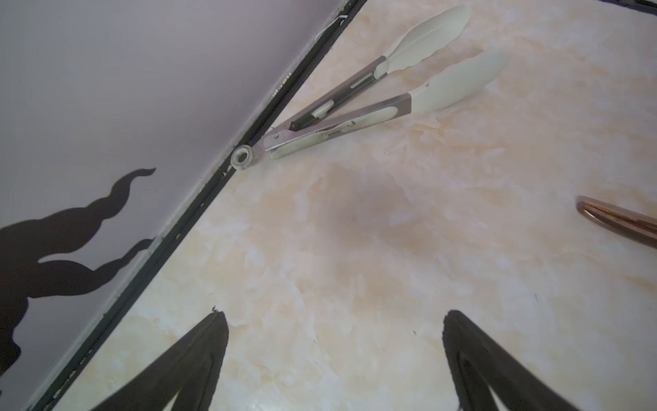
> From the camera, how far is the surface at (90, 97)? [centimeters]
16.9 centimeters
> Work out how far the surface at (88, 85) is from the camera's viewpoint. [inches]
6.5 inches
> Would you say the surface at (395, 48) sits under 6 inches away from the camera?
no
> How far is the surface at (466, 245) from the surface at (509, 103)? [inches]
5.1 inches
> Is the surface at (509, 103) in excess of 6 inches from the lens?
yes
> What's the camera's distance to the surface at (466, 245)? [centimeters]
17.9 centimeters
